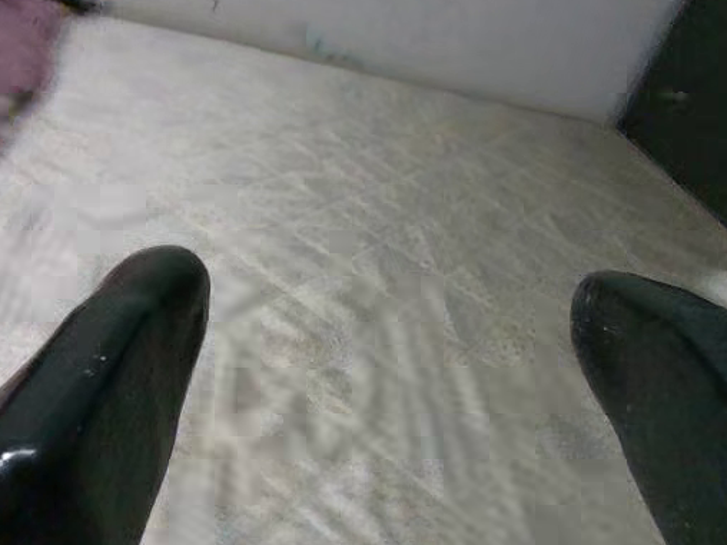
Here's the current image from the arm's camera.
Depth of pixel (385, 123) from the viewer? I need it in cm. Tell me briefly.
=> 109.8 cm or so.
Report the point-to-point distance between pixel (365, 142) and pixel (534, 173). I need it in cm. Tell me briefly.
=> About 34.1 cm apart.
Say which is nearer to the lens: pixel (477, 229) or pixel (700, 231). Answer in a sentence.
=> Pretty sure it's pixel (477, 229).
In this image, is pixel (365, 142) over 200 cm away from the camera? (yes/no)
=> no
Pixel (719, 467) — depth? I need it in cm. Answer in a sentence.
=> It's about 6.8 cm away.
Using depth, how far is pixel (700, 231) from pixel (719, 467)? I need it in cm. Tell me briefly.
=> Estimated: 121.5 cm.
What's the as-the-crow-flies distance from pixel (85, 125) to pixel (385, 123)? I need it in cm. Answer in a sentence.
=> That's roughly 52.9 cm.
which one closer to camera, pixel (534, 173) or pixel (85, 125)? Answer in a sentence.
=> Pretty sure it's pixel (85, 125).
